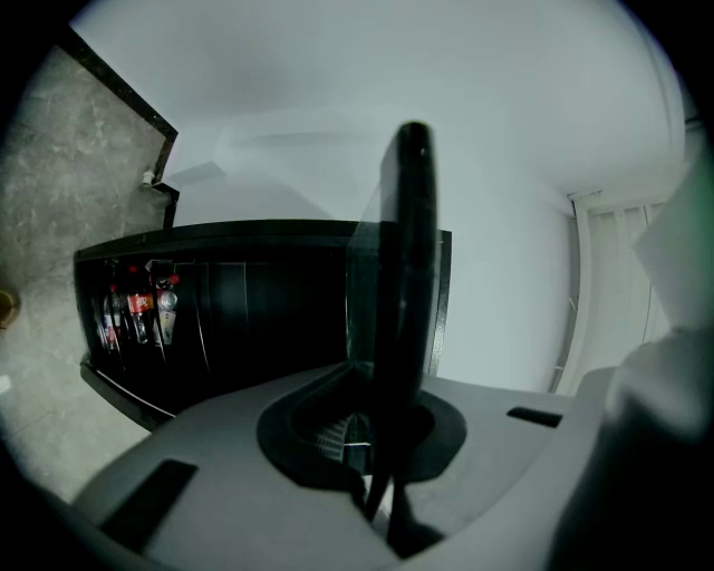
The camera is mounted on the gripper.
**how about point 291,145, is it farther than 1.3 meters from the camera
(yes/no)**
No

**Measure how much further back point 499,239 is relative to point 278,197.**
Roughly 0.086 meters

**The shelf seen at 292,318 is how far from the camera?**
Roughly 0.491 meters

**How far from the camera would you say point 288,156 is?**
Roughly 0.526 meters

**Work out how far point 482,298 is from the camera's viewpoint.**
Roughly 0.649 meters

**distance from camera to point 238,303?**
Roughly 0.465 meters

